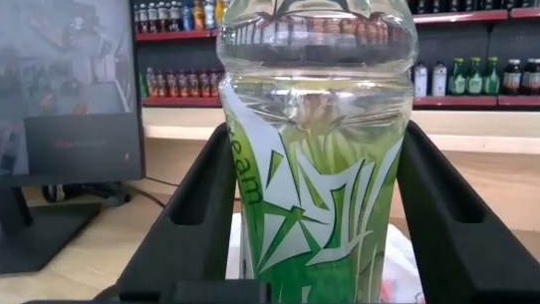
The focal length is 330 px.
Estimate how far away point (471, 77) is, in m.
1.735
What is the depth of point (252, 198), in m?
0.102
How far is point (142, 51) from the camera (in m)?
2.217
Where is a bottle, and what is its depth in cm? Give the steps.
Location: (511, 81)
Endpoints: (510, 94), (514, 59)
Apparent size = √((514 − 510)² + (94 − 59)²) = 35 px
Actual size ≈ 18.0 cm
Distance = focal length × actual size / apparent size = 330 × 18.0 / 35 = 169.7 cm
